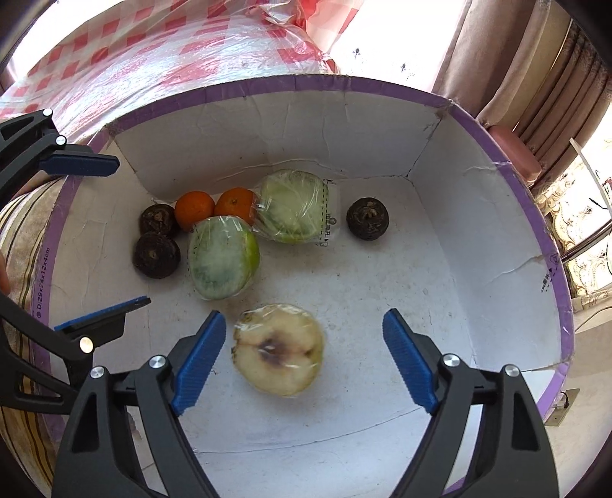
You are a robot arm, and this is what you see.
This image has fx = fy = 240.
### Please tell me the depth of the wrapped half pear as seen from the camera.
about 141 mm

### Find the box. Give the pixel, then the depth in mm.
x=382, y=126, 186 mm

